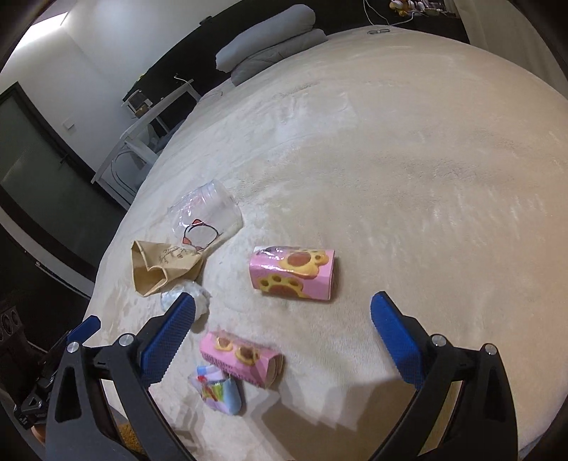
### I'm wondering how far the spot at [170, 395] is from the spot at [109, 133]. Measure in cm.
Approx. 204 cm.

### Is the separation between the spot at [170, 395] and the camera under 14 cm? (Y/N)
N.

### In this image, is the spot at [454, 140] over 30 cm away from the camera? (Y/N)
N.

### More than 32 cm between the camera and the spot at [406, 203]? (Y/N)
N.

